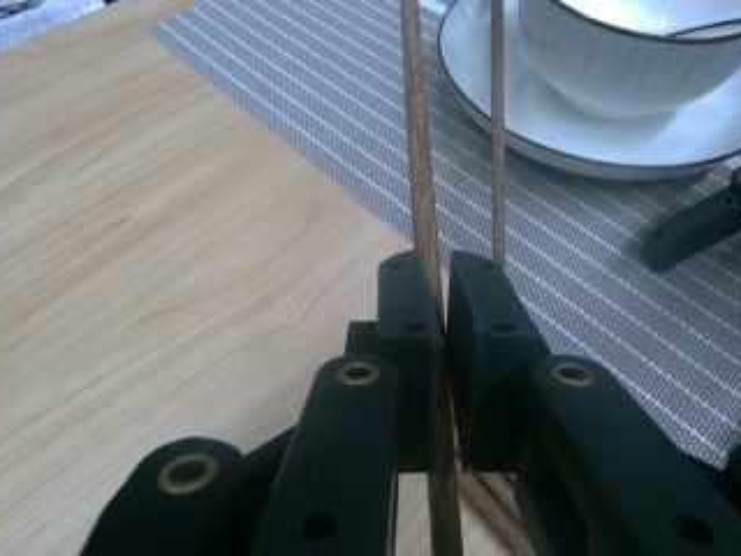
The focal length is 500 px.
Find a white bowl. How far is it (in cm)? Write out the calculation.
Position in the image: (626, 75)
Edge pixels: (529, 52), (723, 80)
Size in pixels = sqrt((723 - 529)^2 + (80 - 52)^2) = 196 px
Real size: about 8.5 cm
Depth = focal length * real size / size in pixels = 500 * 8.5 / 196 = 21.7 cm
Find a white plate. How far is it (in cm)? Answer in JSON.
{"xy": [665, 144], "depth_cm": 25.5}
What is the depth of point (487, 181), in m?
0.253
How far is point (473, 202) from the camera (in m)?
0.247
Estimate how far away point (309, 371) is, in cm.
20.1
